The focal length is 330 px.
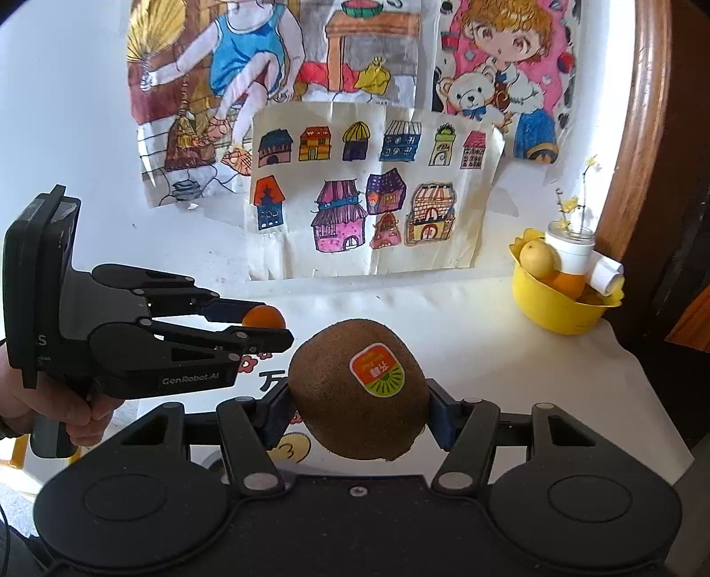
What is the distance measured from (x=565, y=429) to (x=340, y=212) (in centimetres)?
42.5

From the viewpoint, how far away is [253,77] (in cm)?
31.3

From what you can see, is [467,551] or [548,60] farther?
[548,60]

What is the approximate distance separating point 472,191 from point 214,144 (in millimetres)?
378

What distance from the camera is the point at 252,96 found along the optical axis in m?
0.329

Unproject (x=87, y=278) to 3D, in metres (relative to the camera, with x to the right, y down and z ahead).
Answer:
(-0.177, -0.018, 0.163)

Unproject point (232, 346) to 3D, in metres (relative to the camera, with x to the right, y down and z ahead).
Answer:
(-0.076, 0.025, 0.189)

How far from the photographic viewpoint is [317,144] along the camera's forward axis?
384 mm

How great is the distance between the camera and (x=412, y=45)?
0.322 meters

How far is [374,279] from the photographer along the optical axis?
0.542 metres

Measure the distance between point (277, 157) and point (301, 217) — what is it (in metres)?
0.095

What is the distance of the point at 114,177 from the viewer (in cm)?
34.3

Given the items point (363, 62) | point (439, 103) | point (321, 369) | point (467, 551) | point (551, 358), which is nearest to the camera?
point (467, 551)

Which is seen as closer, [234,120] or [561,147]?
[234,120]

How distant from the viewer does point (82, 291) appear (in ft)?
0.488

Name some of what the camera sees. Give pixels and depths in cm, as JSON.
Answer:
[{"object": "yellow bowl", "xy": [559, 306], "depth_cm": 41.7}, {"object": "brown kiwi", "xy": [359, 388], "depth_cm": 11.0}]

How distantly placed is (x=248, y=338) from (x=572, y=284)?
45.6 centimetres

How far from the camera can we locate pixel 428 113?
380 mm
